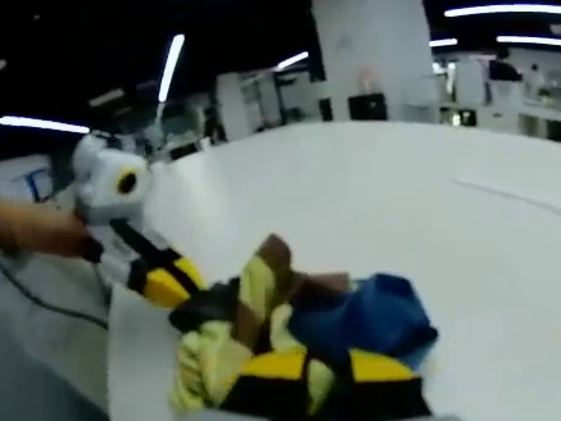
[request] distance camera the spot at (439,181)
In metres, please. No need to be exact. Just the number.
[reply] 0.42
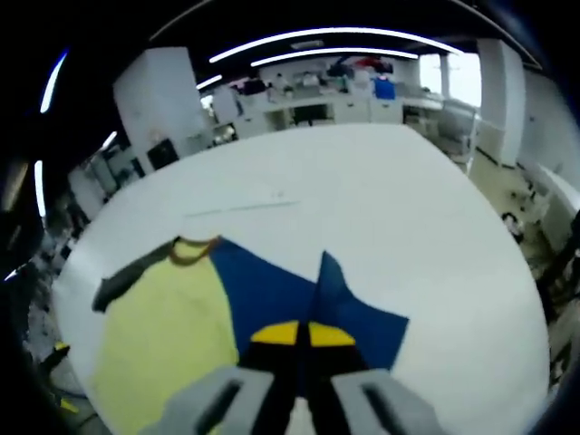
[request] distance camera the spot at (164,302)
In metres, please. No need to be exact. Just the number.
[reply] 0.24
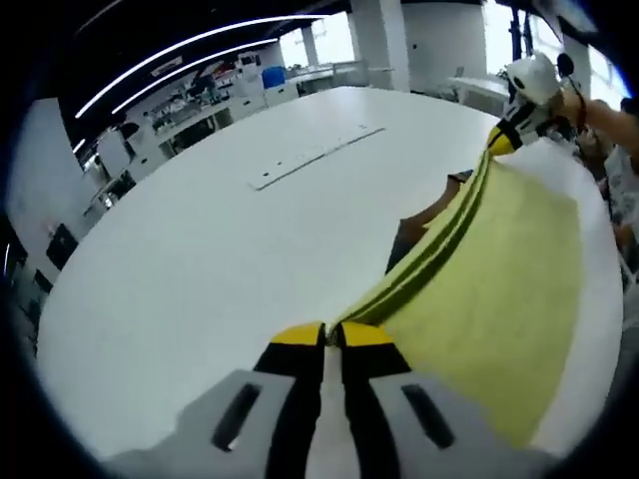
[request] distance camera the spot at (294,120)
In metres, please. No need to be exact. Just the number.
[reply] 0.53
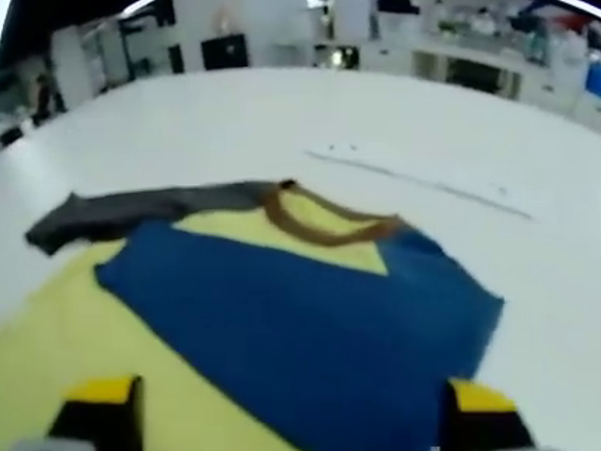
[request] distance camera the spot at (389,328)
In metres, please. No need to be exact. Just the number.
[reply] 0.18
